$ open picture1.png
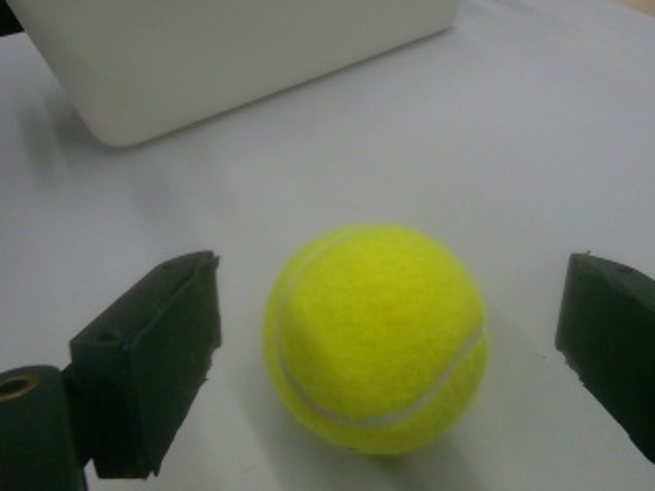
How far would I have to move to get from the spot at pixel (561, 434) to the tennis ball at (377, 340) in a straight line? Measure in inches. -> Approximately 3.5in.
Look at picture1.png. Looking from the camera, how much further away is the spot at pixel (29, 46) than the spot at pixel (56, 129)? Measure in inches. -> Approximately 3.0in.
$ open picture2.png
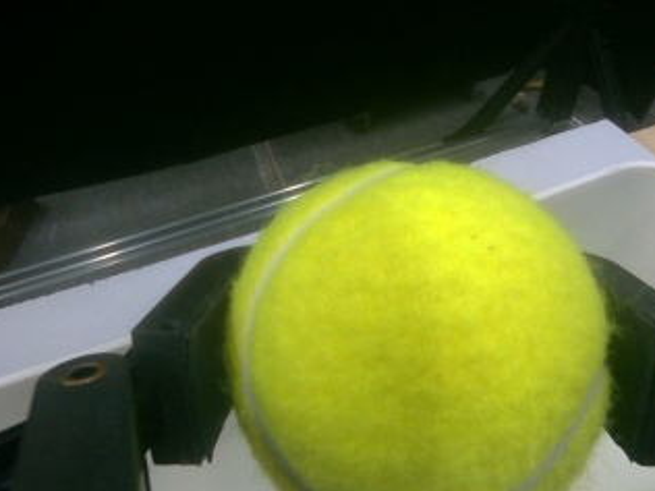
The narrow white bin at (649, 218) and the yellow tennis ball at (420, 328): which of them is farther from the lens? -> The narrow white bin.
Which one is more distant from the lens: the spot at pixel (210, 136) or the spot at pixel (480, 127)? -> The spot at pixel (480, 127).
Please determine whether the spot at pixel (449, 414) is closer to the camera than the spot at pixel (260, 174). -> Yes.
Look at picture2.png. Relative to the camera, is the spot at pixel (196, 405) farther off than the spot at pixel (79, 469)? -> Yes.
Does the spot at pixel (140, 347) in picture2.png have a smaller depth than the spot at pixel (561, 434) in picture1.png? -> Yes.
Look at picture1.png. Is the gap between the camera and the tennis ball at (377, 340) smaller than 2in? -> No.
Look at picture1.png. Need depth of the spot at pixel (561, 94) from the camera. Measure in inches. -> Approximately 10.5in.
